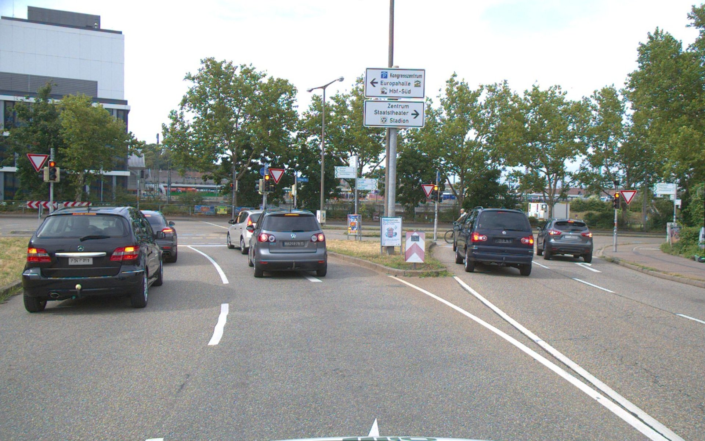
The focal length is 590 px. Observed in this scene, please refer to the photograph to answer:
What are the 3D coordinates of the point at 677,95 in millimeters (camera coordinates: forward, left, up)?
(45075, -24282, 8782)

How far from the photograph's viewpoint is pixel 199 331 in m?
7.99

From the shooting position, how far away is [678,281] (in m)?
16.7

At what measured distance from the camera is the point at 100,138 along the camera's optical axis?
156 ft

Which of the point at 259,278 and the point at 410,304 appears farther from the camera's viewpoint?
the point at 259,278

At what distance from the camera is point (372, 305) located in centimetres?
1039

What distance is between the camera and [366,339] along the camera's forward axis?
7473 millimetres

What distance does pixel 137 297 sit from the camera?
9.35 m

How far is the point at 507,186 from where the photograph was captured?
63194 mm

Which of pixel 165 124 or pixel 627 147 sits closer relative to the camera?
pixel 165 124

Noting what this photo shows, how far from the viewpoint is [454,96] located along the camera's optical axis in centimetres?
5975

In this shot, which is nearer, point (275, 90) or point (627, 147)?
point (275, 90)

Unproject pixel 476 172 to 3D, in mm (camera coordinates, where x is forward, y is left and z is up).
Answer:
(65217, -13006, 4617)

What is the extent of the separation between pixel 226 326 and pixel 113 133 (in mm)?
43253

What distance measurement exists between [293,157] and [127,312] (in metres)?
45.9

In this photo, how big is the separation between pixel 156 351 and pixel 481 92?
57.7 metres

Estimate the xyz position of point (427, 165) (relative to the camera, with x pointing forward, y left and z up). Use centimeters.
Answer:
(5831, -687, 486)

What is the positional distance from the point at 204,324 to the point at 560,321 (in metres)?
5.31

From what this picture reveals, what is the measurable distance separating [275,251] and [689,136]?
127 feet

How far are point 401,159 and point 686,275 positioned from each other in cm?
4277

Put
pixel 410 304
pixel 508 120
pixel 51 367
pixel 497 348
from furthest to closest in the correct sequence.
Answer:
pixel 508 120 → pixel 410 304 → pixel 497 348 → pixel 51 367

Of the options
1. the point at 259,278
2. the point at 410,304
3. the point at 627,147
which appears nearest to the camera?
the point at 410,304

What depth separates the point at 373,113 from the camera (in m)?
18.7
